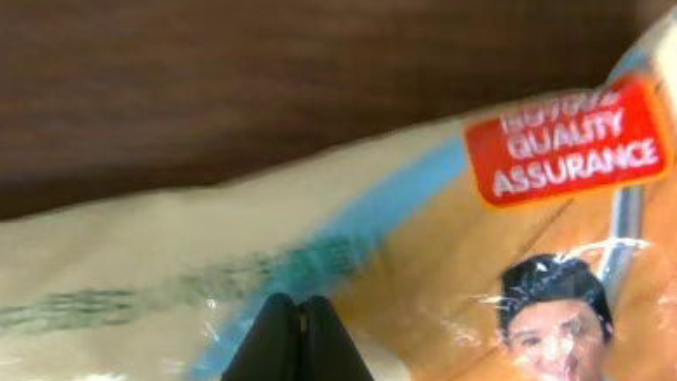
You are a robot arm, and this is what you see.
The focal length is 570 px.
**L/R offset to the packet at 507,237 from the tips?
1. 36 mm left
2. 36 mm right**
2

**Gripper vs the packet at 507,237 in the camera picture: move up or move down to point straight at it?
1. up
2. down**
1

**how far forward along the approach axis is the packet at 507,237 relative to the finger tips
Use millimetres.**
7 mm

